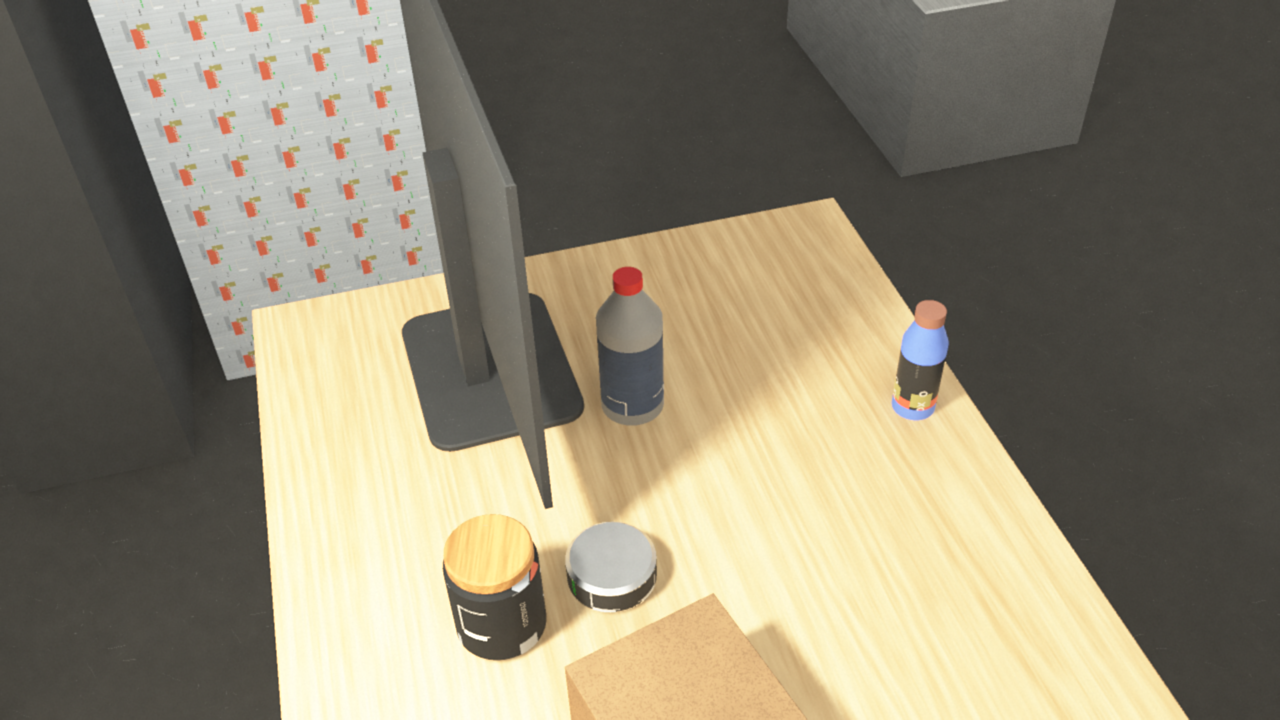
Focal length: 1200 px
Give the depth of the bottle located at 921,362 relative to the camera.
=> 4.0 feet
Which of the spot at 1098,561 or the monitor located at 478,275 is the shorter distance from the camera?
=> the monitor located at 478,275
Which is closest to the camera between the jar located at 494,587 and the spot at 1105,149?
=> the jar located at 494,587
When you look at this photo, can you tell me which of the two, the spot at 665,289 or the spot at 97,162, is positioned farther away from the camera that took it?
=> the spot at 97,162
